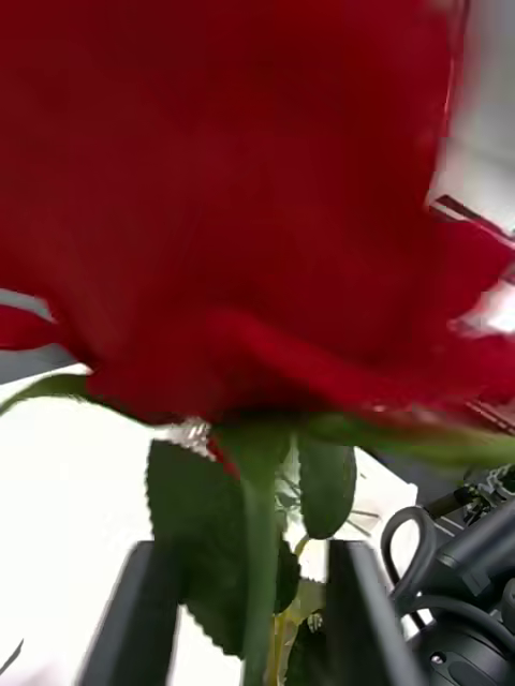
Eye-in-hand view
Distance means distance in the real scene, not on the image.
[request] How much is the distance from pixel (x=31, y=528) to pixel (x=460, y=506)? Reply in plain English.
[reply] The 3D distance between pixel (x=31, y=528) and pixel (x=460, y=506) comes to 1138mm.
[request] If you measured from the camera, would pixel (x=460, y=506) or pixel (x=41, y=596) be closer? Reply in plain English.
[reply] Checking pixel (x=460, y=506) against pixel (x=41, y=596), the one with less depth is pixel (x=41, y=596).
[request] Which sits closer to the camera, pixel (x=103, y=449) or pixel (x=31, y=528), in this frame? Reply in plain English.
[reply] Of pixel (x=103, y=449) and pixel (x=31, y=528), the shallower in depth is pixel (x=31, y=528).
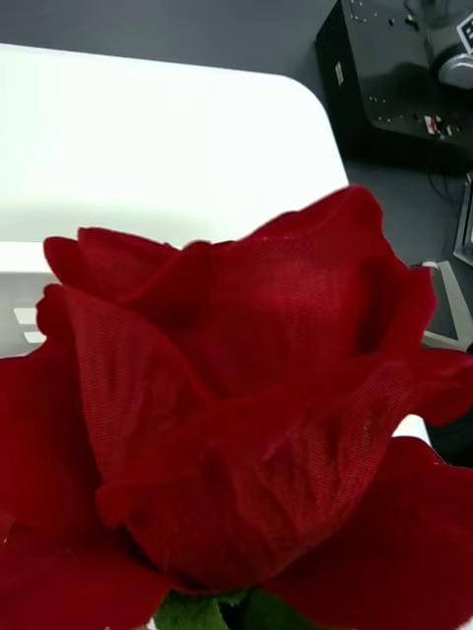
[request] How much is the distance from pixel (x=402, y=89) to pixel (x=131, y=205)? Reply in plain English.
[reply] The 3D distance between pixel (x=402, y=89) and pixel (x=131, y=205) comes to 1524mm.
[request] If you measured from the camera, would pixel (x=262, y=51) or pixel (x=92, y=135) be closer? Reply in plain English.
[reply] Checking pixel (x=262, y=51) against pixel (x=92, y=135), the one with less depth is pixel (x=92, y=135).
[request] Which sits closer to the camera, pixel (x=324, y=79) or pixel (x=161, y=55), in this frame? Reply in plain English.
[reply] Of pixel (x=324, y=79) and pixel (x=161, y=55), the shallower in depth is pixel (x=161, y=55).
